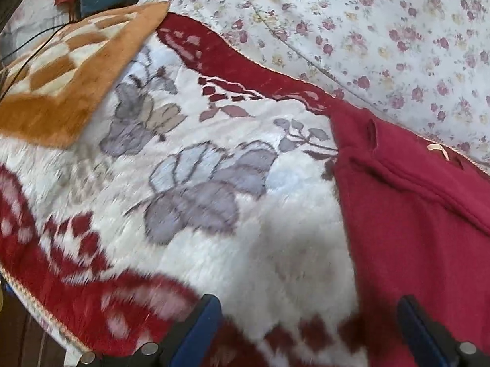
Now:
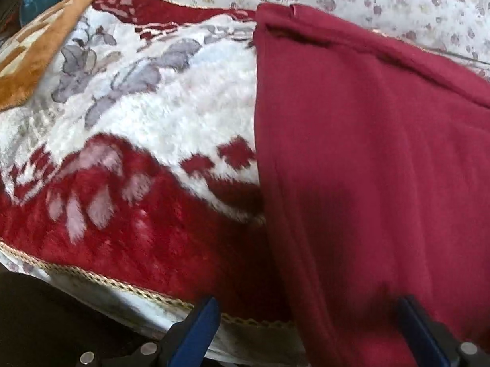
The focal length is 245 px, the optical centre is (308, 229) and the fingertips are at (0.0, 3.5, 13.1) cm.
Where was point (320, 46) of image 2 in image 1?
[396, 190]
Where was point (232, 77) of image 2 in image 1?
[313, 228]
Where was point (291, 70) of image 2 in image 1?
[370, 228]
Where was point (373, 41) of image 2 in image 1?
[442, 191]
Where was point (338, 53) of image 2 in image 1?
[411, 205]
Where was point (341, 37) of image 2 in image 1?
[416, 183]
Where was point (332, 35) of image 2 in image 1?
[408, 181]
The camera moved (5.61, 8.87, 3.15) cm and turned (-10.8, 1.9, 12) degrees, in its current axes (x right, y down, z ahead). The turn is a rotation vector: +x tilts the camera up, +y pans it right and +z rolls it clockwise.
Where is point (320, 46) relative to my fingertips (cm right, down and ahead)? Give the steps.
Same point in image 1: (396, 190)
Lens distortion: too large to triangulate
Depth by eye ≈ 19.8 cm
Right of the camera ≈ 1.2 cm
Down from the camera ≈ -18.6 cm
From the fingertips = (right, down, depth) − fingertips = (1.2, -18.6, 19.8) − (0.0, 3.5, 13.1) = (1.2, -22.1, 6.7) cm
If I closed now, would that point be between the fingertips? no
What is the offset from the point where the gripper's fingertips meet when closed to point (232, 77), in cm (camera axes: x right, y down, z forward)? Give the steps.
Same point in image 1: (313, 228)
Lens distortion: too large to triangulate
Depth by eye ≈ 16.8 cm
Right of the camera ≈ -6.3 cm
Down from the camera ≈ -12.6 cm
From the fingertips = (right, down, depth) − fingertips = (-6.3, -12.6, 16.8) − (0.0, 3.5, 13.1) = (-6.3, -16.1, 3.7) cm
If I closed now, would that point be between the fingertips? no
